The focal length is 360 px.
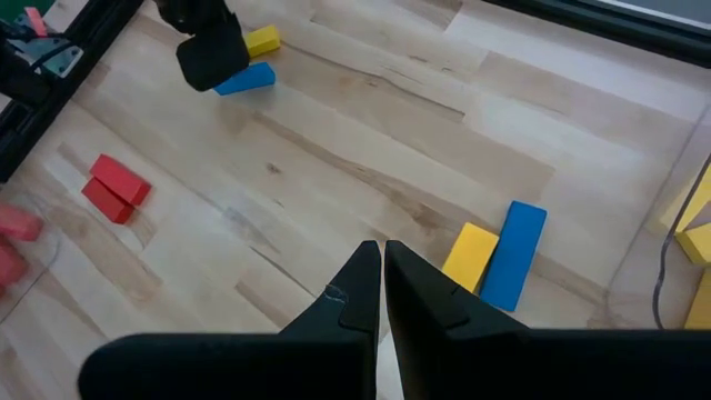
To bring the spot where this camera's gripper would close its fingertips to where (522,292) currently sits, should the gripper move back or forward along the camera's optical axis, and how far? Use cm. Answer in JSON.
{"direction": "forward", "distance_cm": 19.4}

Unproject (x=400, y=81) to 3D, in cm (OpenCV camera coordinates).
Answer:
(5.0, -12.6, 39.1)

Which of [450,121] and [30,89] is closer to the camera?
[450,121]

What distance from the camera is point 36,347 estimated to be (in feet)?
1.386

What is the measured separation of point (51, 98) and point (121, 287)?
0.318 metres

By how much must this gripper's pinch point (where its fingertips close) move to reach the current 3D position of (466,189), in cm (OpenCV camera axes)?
(9.4, -2.6, 23.1)

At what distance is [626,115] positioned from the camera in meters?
0.320

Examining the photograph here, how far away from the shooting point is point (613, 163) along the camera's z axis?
1.022 ft

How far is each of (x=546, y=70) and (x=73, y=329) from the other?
1.930 feet

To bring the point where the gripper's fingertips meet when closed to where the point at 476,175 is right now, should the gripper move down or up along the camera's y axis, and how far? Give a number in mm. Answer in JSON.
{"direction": "up", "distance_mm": 40}

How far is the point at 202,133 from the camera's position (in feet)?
1.456

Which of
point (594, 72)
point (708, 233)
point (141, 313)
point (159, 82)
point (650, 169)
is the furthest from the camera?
point (159, 82)

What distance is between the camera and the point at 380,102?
390 millimetres

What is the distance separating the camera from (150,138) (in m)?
0.466

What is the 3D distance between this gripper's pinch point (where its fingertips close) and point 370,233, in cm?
24.5

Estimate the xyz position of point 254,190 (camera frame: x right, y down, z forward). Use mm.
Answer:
(-111, -8, 402)

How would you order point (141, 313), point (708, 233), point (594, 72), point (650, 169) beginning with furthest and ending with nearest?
point (141, 313), point (594, 72), point (650, 169), point (708, 233)

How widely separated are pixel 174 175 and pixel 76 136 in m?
0.198

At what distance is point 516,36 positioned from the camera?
36.9 centimetres

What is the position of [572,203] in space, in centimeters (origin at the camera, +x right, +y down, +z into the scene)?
(19.0, 0.5, 31.2)

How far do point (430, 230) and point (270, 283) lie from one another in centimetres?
16.9

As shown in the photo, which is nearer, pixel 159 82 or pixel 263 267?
pixel 263 267

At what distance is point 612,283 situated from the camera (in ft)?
0.942

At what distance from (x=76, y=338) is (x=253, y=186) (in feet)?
0.893

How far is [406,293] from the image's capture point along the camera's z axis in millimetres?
80

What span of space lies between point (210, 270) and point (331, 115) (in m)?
0.215

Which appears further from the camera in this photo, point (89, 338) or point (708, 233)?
point (89, 338)
